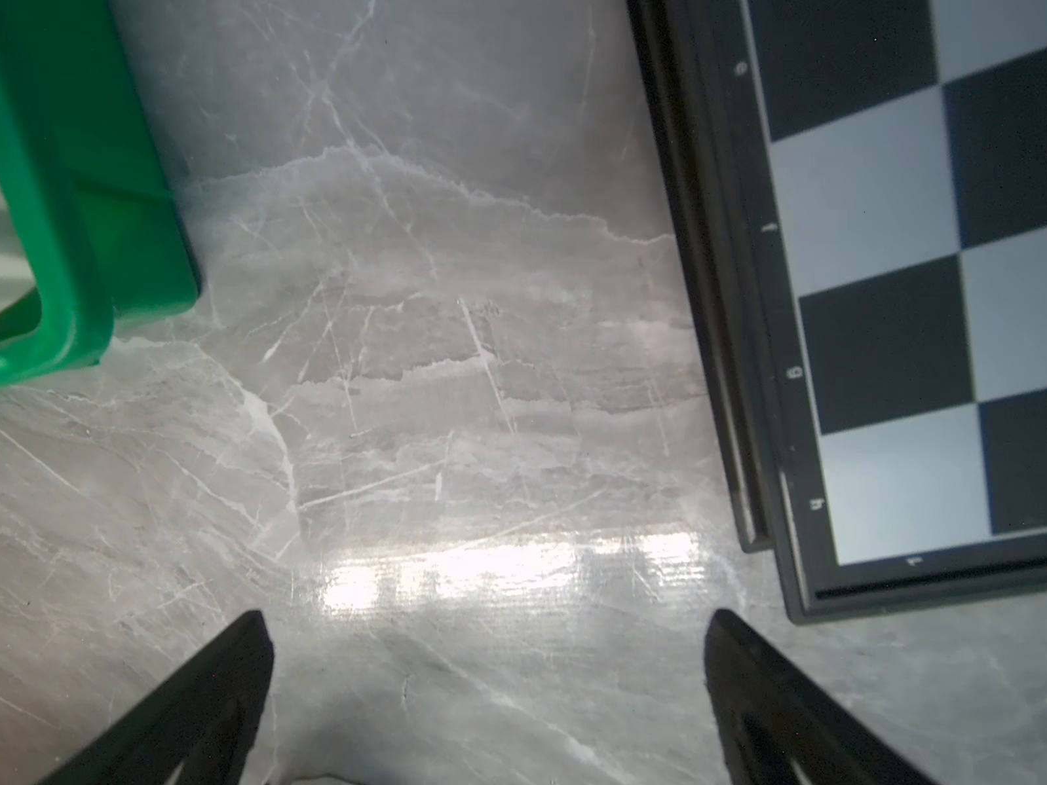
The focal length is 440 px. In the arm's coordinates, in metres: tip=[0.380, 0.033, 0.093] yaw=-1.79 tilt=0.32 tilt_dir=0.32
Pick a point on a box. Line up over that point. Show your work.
Box: at (76, 205)
Spot straight below the gripper: (524, 482)
Gap right in the picture: about -0.123 m
Gap up in the picture: about 0.089 m
Picture right, in the arm's axes = (cos(yaw), sin(yaw)) = (cos(-1.79), sin(-1.79)) = (-0.217, -0.976)
Picture up, in the arm's axes = (-sin(yaw), cos(yaw)) = (0.976, -0.217)
Move = gap right * picture right + gap up * picture up = -0.123 * (-0.217, -0.976) + 0.089 * (0.976, -0.217) = (0.114, 0.101) m
Goal = tip + move = (0.380, 0.033) + (0.114, 0.101) = (0.494, 0.134) m
Length of the move = sqrt(0.114^2 + 0.101^2) = 0.152 m
Already lined up (within 0.02 m)? 0.152 >= 0.02, so no
